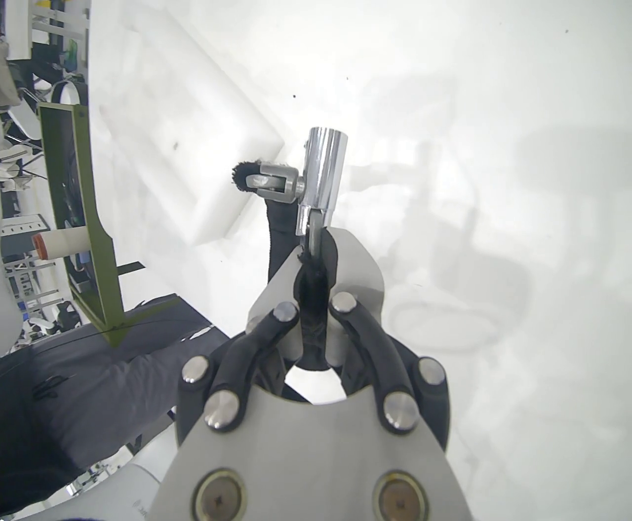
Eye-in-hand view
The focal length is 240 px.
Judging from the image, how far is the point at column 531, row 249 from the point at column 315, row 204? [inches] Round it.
6in
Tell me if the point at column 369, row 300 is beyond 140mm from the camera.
nope
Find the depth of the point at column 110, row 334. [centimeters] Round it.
70cm
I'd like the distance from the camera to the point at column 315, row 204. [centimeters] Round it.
11cm
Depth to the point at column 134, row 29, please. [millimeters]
239mm
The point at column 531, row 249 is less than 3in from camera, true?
nope
